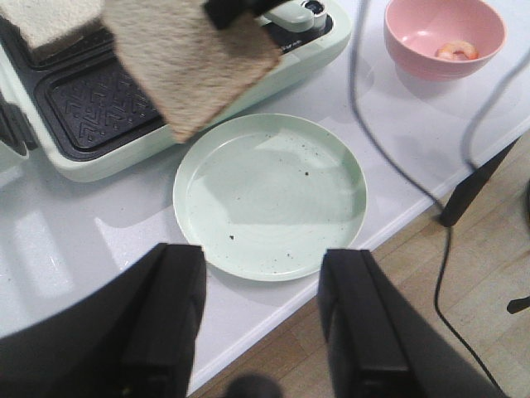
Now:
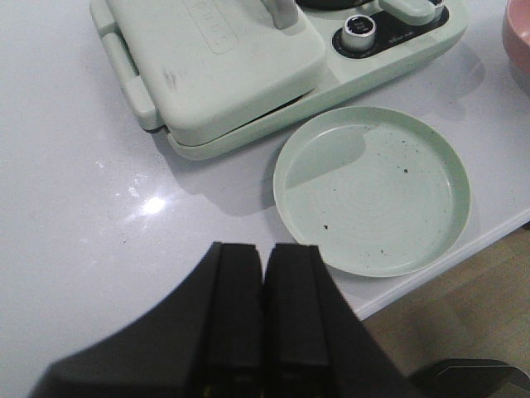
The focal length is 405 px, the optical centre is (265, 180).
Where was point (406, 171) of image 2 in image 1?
[307, 174]
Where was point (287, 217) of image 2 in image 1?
[190, 231]
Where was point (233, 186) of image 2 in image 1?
[133, 205]
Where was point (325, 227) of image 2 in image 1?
[231, 237]
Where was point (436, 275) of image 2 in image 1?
hidden
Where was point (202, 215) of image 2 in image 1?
[98, 240]
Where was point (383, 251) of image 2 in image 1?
[289, 255]
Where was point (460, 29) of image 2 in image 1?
[344, 36]
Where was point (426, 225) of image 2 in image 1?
[329, 224]
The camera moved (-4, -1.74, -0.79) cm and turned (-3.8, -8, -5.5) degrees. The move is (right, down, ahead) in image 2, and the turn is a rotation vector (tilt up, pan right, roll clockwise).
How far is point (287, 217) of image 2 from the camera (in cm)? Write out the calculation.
Same point in image 1: (190, 231)
Lens distortion: small
Without the rotation = (190, 231) rotated by (3.8, 8, 5.5) degrees = (244, 199)
Shift in x = 244 - 287 = -43 px
Pixels from centre = 244 - 265 = -21 px
Depth = (focal length × move right - pixels from centre × move ahead) / shift = (405 × (-4) - (-21) × (-0.79)) / (-43) = (-1620 - 16.59) / (-43) = -1636.59 / (-43) = 38.1 cm
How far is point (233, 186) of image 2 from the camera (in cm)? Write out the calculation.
Same point in image 1: (133, 205)
Lens distortion: small
Without the rotation = (133, 205) rotated by (3.8, 8, 5.5) degrees = (193, 168)
Shift in x = 193 - 233 = -40 px
Pixels from centre = 193 - 265 = -72 px
Depth = (focal length × move right - pixels from centre × move ahead) / shift = (405 × (-4) - (-72) × (-0.79)) / (-40) = (-1620 - 56.88) / (-40) = -1676.88 / (-40) = 41.9 cm
